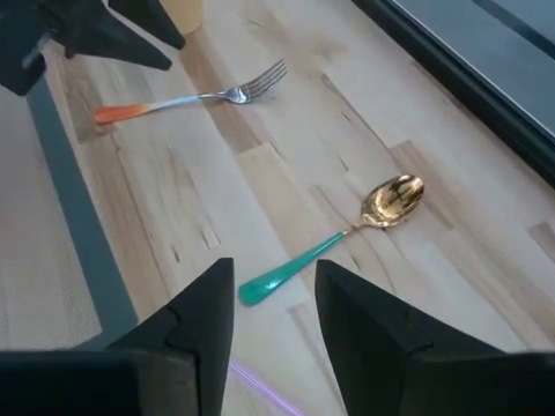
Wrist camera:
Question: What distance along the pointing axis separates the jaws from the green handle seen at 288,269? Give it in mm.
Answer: 153 mm

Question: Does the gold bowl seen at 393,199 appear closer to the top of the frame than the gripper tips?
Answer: Yes

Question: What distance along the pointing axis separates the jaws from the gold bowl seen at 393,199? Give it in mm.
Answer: 186 mm

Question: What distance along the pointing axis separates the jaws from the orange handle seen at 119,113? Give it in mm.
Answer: 295 mm

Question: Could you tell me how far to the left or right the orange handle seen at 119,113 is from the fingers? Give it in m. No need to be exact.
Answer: Left by 0.13 m

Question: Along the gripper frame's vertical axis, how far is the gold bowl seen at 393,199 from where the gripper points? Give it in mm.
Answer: Down by 41 mm

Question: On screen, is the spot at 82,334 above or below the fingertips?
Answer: Below

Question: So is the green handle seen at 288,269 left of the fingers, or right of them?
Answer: Right

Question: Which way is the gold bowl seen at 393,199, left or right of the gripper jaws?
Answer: Right

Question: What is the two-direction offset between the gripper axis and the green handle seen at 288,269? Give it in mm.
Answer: Right by 26 mm, down by 86 mm

